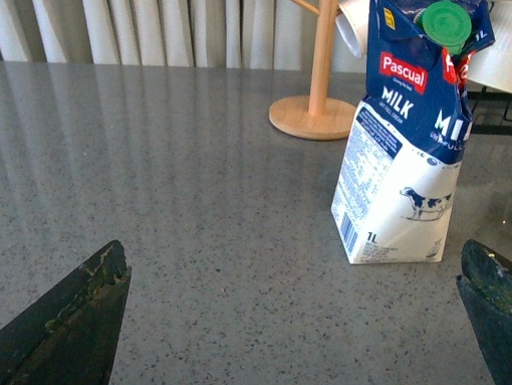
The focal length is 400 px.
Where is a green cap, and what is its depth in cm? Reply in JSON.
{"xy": [446, 22], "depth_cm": 23.3}
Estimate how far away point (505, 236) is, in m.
0.34
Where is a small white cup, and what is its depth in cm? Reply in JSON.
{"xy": [508, 65], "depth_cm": 46.4}
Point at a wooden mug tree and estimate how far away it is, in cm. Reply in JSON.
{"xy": [314, 116], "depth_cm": 53.0}
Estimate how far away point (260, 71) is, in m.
0.74
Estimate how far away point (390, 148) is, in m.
0.27
